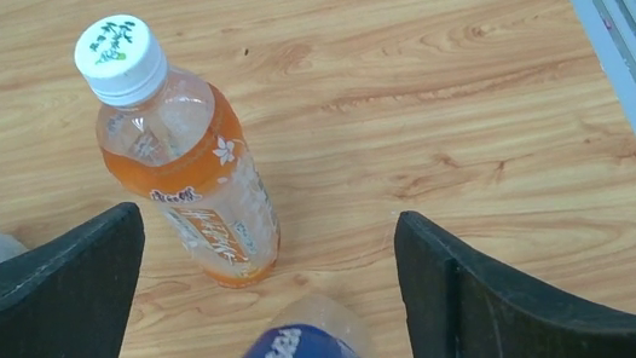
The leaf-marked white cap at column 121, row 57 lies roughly 83 mm from the fingertips.
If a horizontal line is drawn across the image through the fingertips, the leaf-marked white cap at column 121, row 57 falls above it.
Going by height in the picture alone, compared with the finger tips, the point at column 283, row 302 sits lower.
